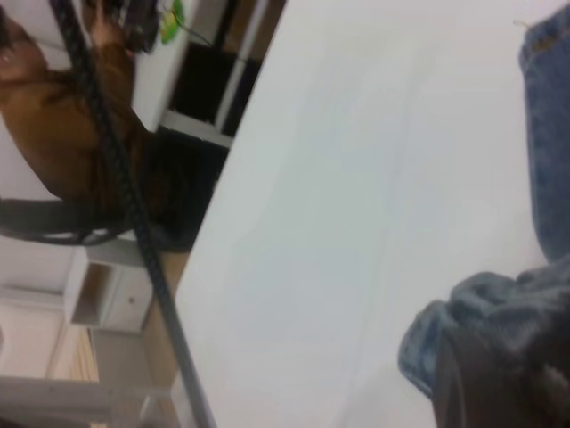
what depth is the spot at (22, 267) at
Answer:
Around 3571 millimeters.
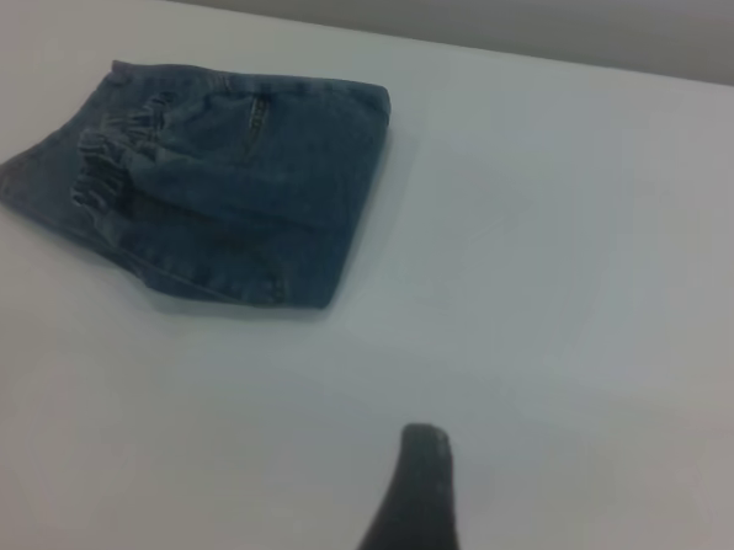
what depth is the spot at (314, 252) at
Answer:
Around 552 millimeters.
